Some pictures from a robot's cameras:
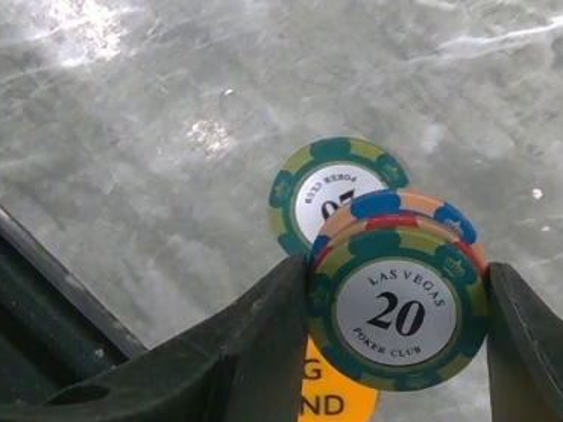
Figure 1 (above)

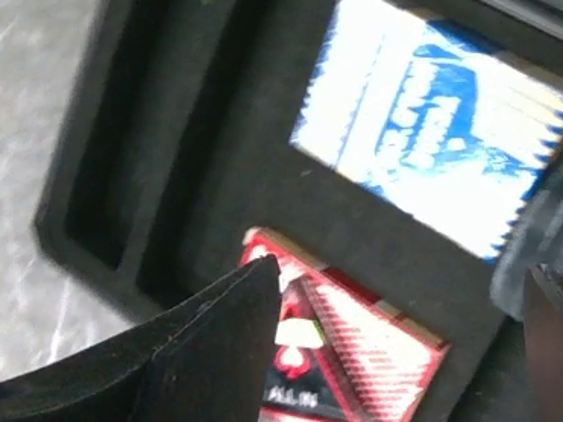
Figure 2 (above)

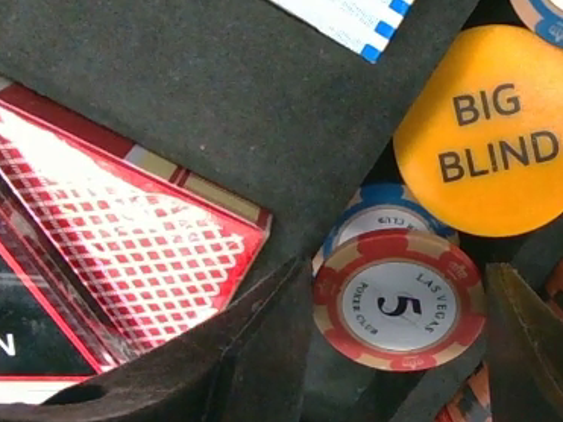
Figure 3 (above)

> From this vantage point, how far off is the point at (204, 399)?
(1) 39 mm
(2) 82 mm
2
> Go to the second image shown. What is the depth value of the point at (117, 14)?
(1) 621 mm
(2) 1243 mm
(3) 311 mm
3
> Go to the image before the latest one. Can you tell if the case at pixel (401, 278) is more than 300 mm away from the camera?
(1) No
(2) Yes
1
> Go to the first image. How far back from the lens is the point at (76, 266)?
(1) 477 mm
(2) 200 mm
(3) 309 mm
2
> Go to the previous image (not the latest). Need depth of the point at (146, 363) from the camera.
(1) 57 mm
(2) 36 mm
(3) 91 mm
3
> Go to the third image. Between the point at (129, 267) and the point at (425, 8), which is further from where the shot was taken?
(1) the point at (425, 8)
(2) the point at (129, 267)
2
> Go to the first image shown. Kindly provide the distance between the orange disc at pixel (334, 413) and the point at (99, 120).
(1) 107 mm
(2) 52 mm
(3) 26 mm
1
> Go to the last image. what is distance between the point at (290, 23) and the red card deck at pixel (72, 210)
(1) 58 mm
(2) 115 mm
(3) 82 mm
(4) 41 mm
1
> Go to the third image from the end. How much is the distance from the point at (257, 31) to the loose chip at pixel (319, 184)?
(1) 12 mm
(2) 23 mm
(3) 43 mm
3
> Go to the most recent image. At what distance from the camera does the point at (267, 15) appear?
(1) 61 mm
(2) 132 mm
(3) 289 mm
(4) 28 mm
2
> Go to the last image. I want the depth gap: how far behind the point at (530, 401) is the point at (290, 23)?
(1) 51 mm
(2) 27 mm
1
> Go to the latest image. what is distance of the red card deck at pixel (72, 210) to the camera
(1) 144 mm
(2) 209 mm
1
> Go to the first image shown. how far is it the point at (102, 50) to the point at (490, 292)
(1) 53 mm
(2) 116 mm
2
